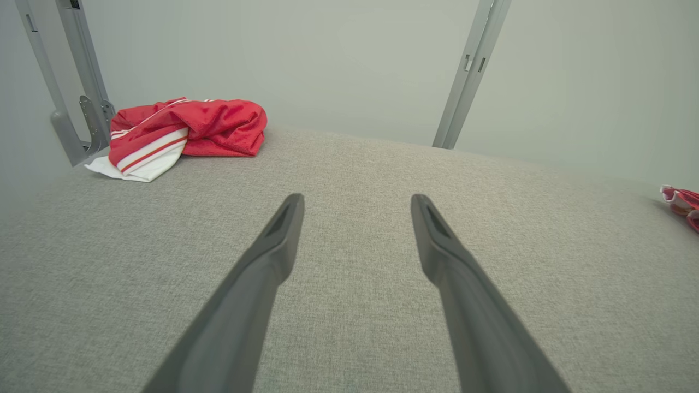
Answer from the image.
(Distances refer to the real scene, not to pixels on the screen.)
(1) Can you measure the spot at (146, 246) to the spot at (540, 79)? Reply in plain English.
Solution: Best guess: 33.1 in.
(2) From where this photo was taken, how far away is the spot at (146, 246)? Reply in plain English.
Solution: Somewhere near 8.3 in.
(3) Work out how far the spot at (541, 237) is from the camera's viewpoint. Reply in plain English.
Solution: That's 11.9 in.
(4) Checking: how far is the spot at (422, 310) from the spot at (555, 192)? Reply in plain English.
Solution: Looks like 13.6 in.
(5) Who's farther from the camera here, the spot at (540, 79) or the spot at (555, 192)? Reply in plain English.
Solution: That's the spot at (540, 79).
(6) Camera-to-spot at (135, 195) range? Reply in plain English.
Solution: 10.0 in.
